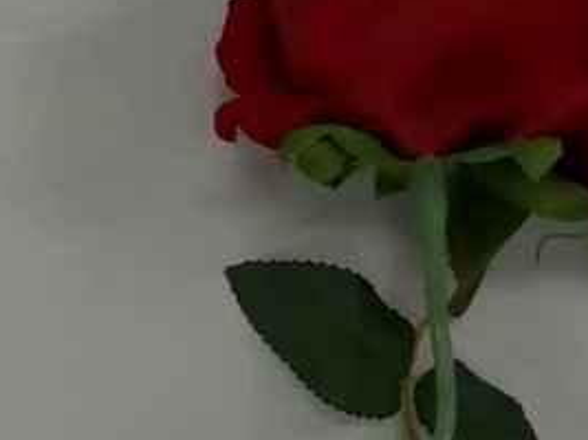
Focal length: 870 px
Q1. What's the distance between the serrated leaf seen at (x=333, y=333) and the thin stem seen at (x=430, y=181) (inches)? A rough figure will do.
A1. 2 inches

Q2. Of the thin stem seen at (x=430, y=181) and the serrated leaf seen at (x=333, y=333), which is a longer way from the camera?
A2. The serrated leaf

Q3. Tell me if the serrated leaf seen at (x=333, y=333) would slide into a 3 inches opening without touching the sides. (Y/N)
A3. Y

